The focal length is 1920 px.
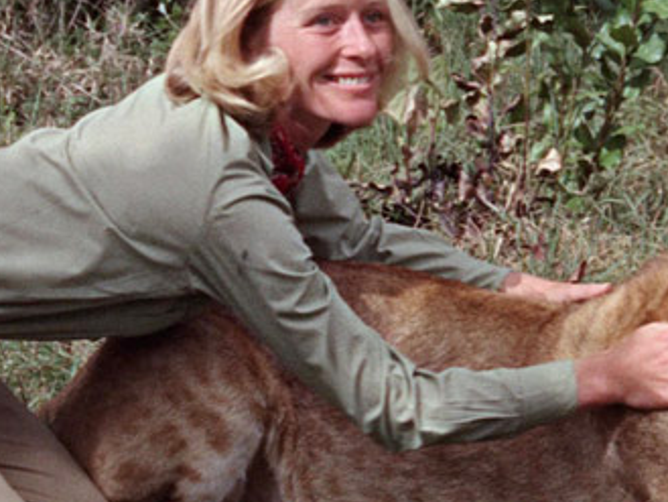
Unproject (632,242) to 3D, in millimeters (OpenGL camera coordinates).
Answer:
(788, 21, -5033)

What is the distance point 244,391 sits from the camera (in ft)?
11.8

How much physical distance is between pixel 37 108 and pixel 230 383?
2430 mm

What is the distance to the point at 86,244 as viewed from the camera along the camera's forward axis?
3.27m

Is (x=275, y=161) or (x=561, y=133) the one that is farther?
(x=561, y=133)

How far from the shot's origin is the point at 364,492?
3640 mm

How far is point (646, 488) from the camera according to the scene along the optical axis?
3.38 metres

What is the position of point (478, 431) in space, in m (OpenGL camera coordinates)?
(0.24, -0.31, -3.25)

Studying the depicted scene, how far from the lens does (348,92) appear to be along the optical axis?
3.40 meters

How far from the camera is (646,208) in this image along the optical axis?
5.23m

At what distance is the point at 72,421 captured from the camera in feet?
12.2

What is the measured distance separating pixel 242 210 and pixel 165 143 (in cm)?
19

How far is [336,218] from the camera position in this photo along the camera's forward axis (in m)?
3.87

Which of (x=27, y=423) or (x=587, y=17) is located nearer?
(x=27, y=423)

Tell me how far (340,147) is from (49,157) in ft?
7.04

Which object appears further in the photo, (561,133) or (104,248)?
(561,133)

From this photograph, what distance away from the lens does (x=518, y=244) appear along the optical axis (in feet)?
16.5

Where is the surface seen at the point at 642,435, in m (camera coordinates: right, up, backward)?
(0.54, -0.33, -3.37)

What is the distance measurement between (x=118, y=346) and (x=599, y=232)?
6.05ft

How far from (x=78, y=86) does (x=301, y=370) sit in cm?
279

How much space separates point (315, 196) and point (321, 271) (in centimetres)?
39
